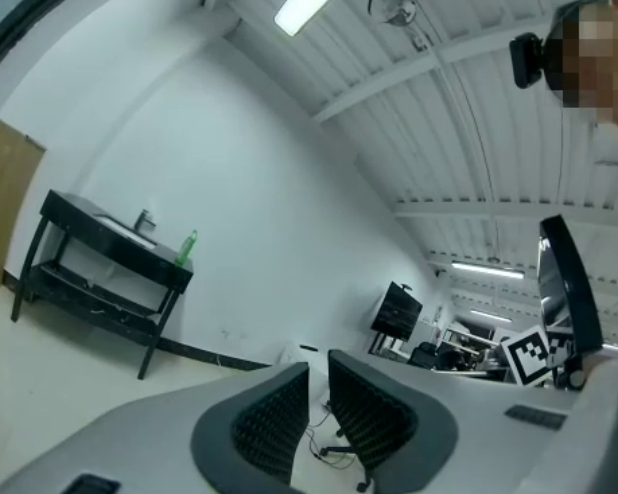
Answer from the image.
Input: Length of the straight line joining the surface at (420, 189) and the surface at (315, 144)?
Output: Looks like 1.49 metres.
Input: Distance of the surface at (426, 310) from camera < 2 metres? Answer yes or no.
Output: no
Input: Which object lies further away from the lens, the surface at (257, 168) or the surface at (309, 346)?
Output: The farther one is the surface at (309, 346).
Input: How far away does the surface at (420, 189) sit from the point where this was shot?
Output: The depth is 2.45 metres.
